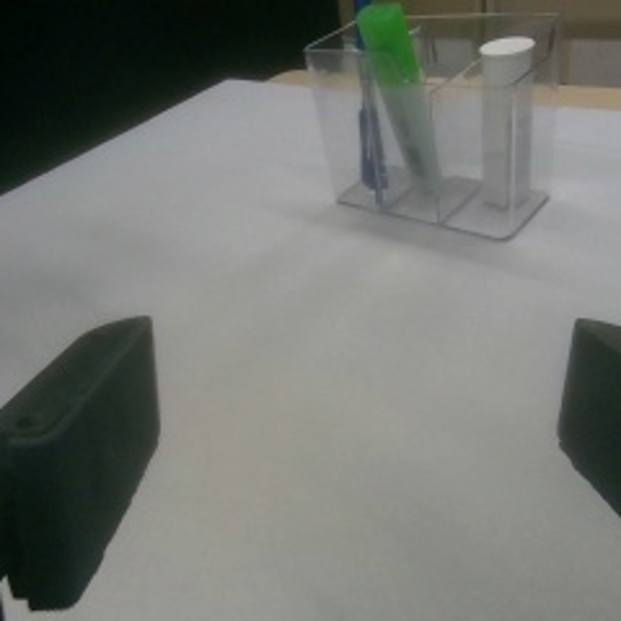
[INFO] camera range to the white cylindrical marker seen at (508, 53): 28 cm
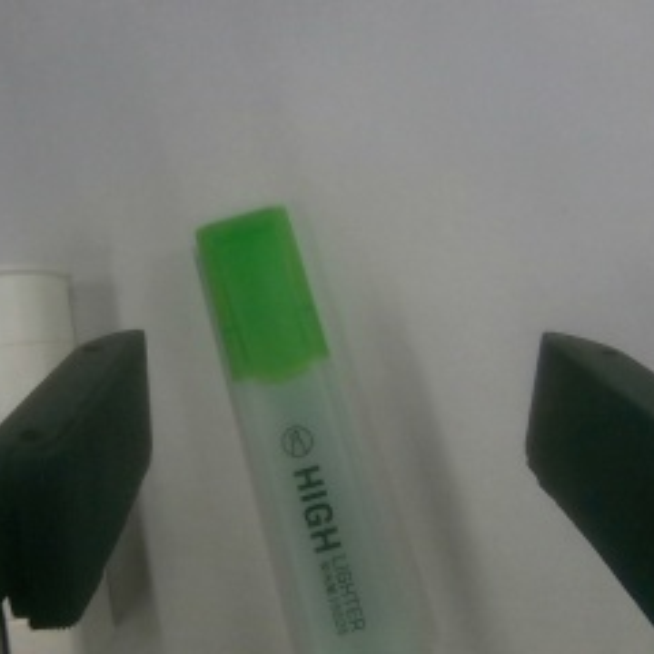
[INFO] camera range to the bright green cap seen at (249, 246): 14 cm
